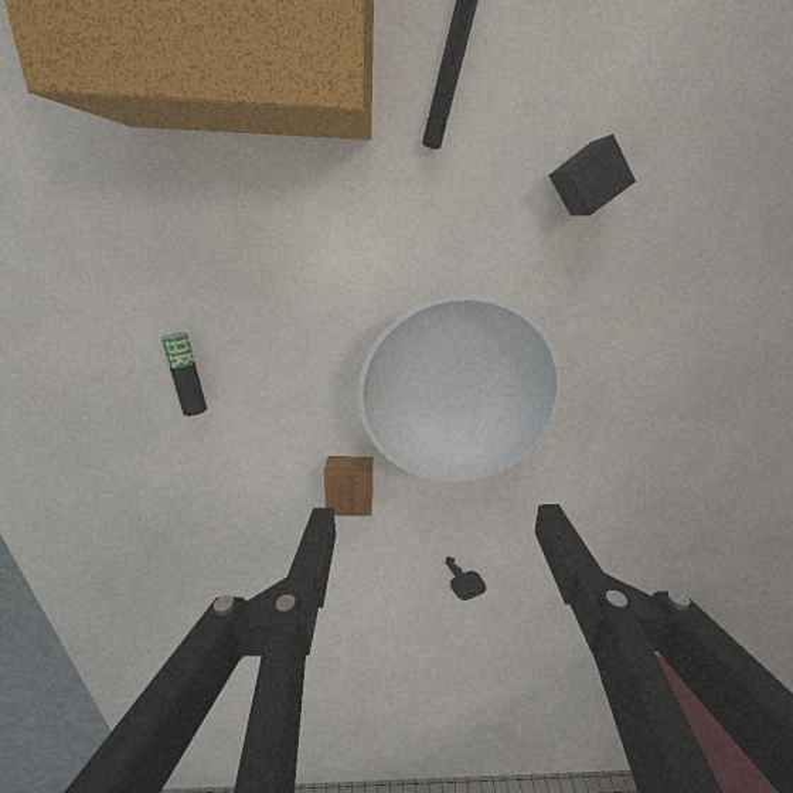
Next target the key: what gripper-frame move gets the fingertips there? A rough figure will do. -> Right by 42 millimeters / down by 176 millimeters / forward by 130 millimeters.
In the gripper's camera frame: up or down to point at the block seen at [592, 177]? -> Up.
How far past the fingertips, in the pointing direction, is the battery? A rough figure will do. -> 121 millimeters.
